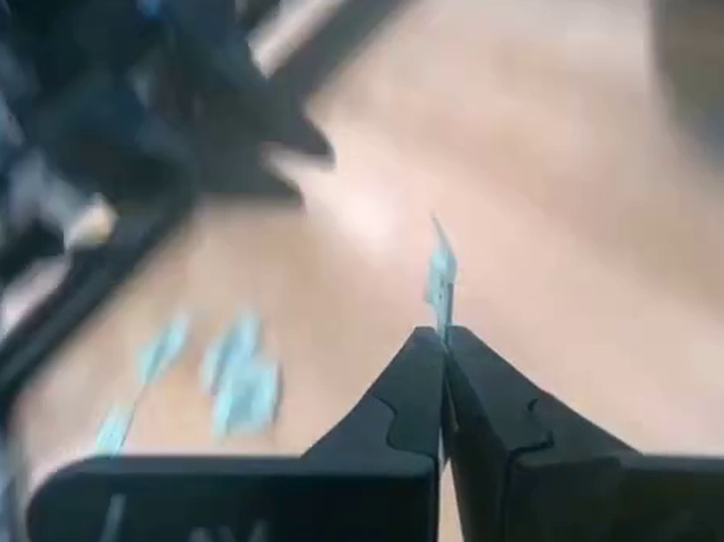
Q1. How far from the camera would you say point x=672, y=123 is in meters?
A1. ~0.35m.

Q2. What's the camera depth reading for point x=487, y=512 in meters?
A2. ~0.07m.

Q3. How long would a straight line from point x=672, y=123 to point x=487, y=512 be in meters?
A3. ~0.37m.

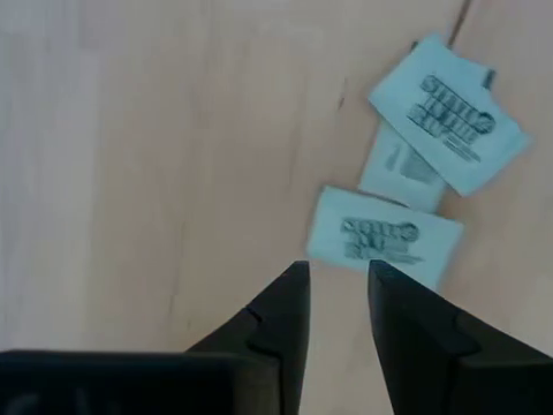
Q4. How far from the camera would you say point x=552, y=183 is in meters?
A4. ~0.15m.

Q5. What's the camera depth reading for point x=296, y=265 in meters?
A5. ~0.10m.

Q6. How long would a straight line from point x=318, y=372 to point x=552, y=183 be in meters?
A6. ~0.14m.

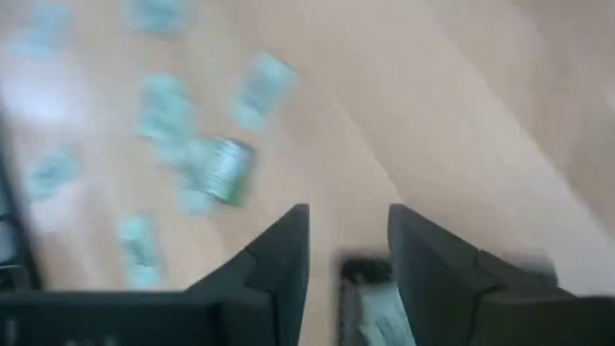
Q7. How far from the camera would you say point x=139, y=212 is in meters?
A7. ~0.31m.

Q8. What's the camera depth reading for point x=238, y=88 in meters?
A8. ~0.30m.

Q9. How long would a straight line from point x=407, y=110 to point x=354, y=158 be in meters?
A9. ~0.05m.

